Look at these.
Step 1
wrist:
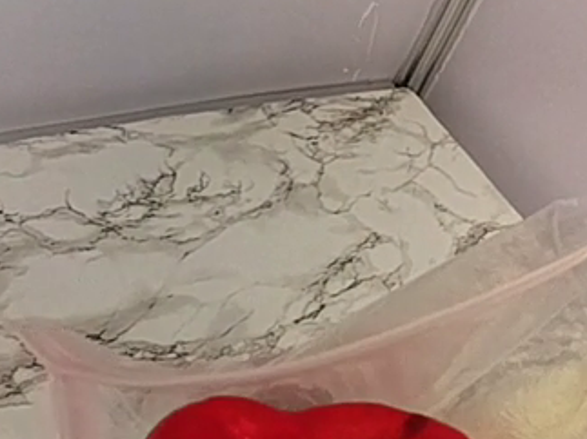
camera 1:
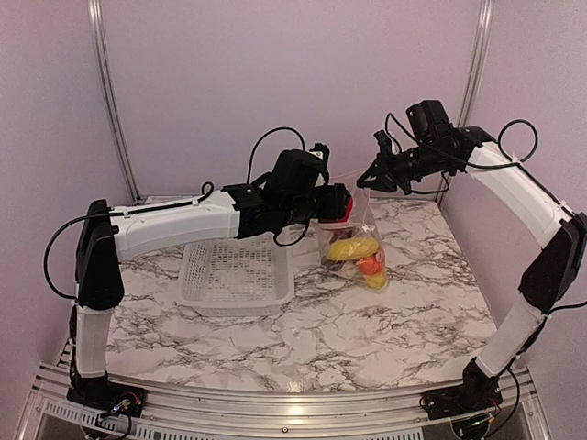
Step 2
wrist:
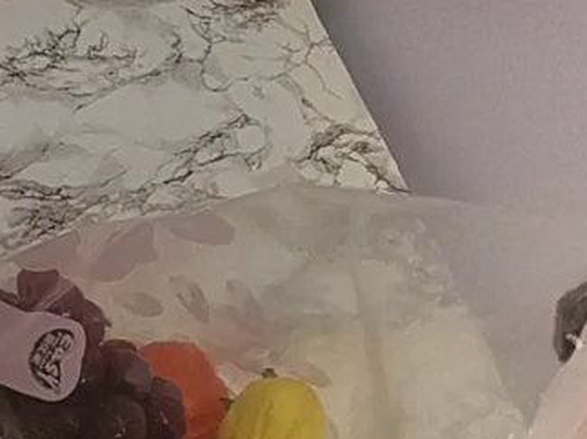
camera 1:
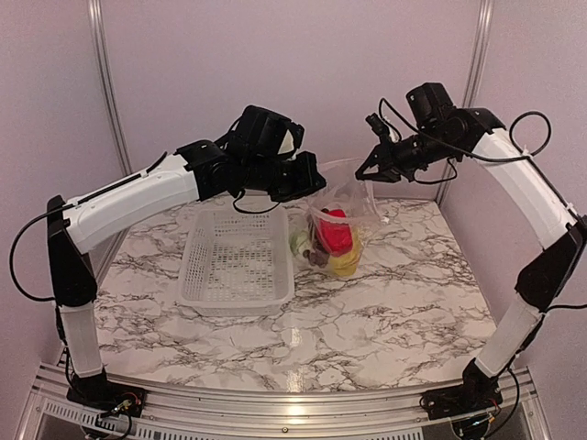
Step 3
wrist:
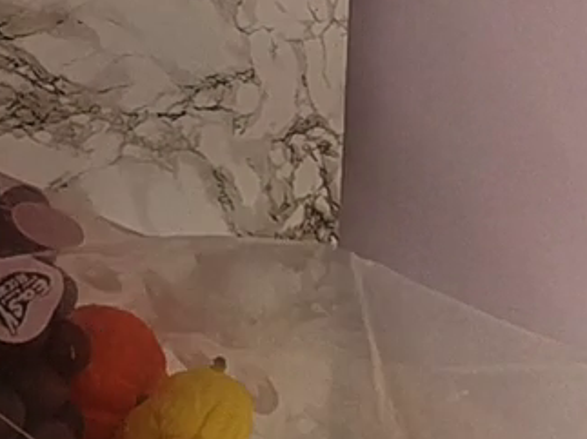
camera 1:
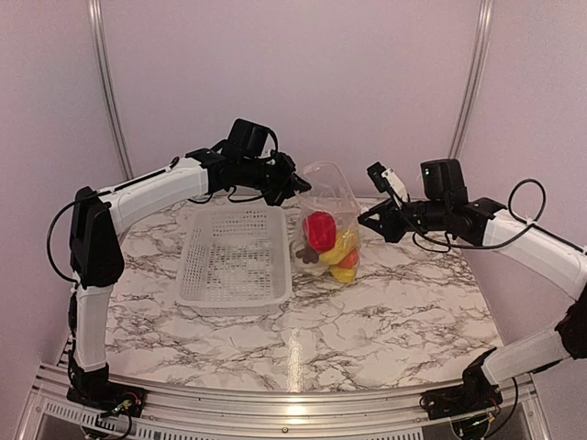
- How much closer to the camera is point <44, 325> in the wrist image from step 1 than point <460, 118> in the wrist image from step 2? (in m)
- 0.282 m
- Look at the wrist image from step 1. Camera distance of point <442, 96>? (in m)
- 0.702 m
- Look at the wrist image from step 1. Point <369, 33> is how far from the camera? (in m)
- 0.632 m
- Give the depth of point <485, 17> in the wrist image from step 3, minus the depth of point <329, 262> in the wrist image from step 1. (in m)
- 0.137 m
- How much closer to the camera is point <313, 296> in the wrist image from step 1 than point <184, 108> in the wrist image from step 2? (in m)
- 0.080 m
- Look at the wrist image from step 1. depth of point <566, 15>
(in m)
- 0.543 m
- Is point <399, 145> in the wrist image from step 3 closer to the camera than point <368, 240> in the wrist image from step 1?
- no
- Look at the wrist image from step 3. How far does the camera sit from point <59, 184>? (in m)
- 0.343 m
